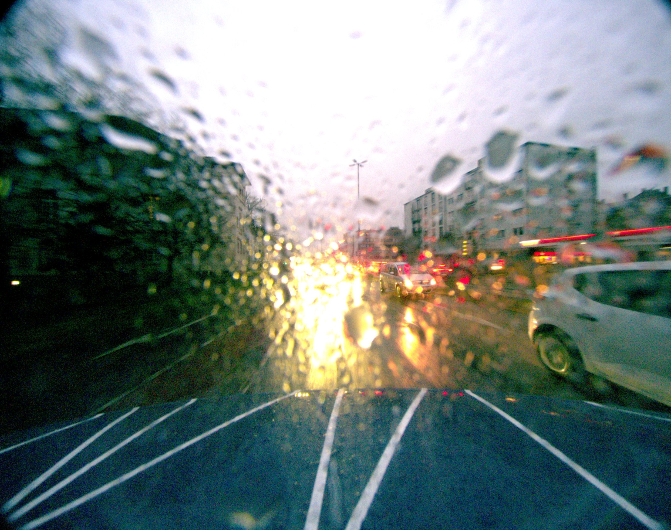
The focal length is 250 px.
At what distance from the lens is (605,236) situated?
2456cm

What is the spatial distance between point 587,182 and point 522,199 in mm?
11476

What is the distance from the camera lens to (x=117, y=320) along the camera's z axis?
26.0 feet

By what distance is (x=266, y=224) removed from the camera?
32.9m

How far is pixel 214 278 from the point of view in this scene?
21933 millimetres

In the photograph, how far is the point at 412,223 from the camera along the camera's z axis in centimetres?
6533

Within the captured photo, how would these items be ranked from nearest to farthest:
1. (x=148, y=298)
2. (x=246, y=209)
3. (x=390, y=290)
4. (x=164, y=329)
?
(x=164, y=329) → (x=390, y=290) → (x=148, y=298) → (x=246, y=209)

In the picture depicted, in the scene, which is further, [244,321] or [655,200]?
[655,200]

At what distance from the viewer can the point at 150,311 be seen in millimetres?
9522

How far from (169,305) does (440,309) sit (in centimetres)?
1108

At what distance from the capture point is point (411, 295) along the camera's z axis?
36.2ft

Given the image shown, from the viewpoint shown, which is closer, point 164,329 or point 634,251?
point 164,329

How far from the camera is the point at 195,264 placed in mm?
26109

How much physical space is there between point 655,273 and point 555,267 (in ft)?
32.0

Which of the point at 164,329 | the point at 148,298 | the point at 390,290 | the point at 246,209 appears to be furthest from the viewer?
the point at 246,209

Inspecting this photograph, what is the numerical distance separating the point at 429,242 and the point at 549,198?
2511 centimetres

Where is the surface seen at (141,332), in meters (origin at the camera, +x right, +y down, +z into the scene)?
(-5.37, 1.87, 6.99)

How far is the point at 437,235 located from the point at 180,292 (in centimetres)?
5161

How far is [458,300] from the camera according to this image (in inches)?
388

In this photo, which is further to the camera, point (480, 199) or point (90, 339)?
point (480, 199)

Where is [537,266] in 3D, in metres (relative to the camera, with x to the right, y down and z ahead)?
(28.28, 0.18, 33.48)

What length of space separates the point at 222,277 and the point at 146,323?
68.4 feet

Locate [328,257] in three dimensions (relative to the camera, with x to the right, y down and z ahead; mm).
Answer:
(-346, -433, 13755)
